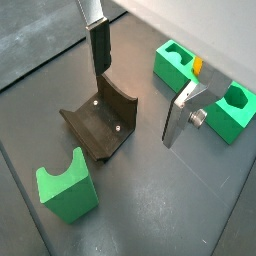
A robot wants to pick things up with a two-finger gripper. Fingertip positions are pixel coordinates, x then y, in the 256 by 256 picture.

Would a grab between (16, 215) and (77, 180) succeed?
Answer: No

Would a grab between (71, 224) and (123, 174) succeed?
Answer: No

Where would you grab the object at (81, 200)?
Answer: [[45, 221], [91, 156]]

